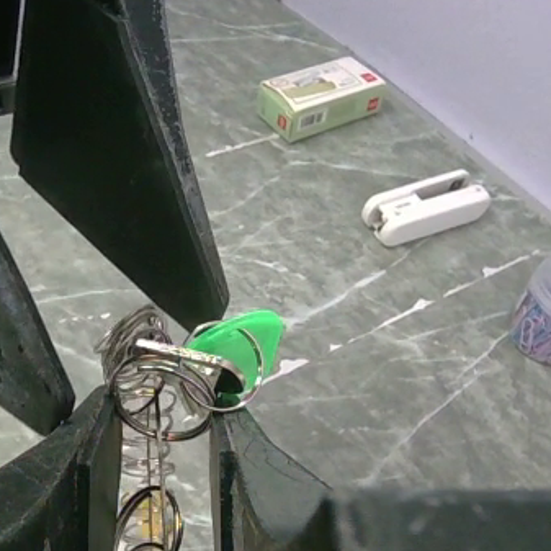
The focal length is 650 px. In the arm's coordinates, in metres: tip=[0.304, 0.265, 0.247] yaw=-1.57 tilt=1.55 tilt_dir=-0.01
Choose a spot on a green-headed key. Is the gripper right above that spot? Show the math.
Green-headed key: pixel (234, 342)
Where the gripper would land: (180, 396)
Error right in the image: about 0.011 m
Error up in the image: about 0.000 m
Image right, in the arm's axes = (cos(yaw), sin(yaw)) = (cos(-1.57), sin(-1.57)) = (0.001, -1.000)
Image up, in the arm's axes = (-sin(yaw), cos(yaw)) = (1.000, 0.001)
Move = error right * image right + error up * image up = 0.011 * (0.001, -1.000) + 0.000 * (1.000, 0.001) = (0.000, -0.011) m
New position = tip + move = (0.304, 0.265) + (0.000, -0.011) = (0.304, 0.254) m
Distance to move = sqrt(0.000^2 + (-0.011)^2) = 0.011 m
Lined up (within 0.02 m)? 0.011 < 0.02, so yes
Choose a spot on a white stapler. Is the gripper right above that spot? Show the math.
White stapler: pixel (427, 208)
Where the gripper would land: (180, 396)
Error right in the image: about 0.199 m
Error up in the image: about 0.309 m
Image right, in the arm's axes = (cos(yaw), sin(yaw)) = (cos(-1.57), sin(-1.57)) = (0.001, -1.000)
Image up, in the arm's axes = (-sin(yaw), cos(yaw)) = (1.000, 0.001)
Move = error right * image right + error up * image up = 0.199 * (0.001, -1.000) + 0.309 * (1.000, 0.001) = (0.309, -0.199) m
New position = tip + move = (0.304, 0.265) + (0.309, -0.199) = (0.613, 0.066) m
Distance to move = sqrt(0.309^2 + (-0.199)^2) = 0.368 m
Lined up (within 0.02 m)? 0.368 >= 0.02, so no
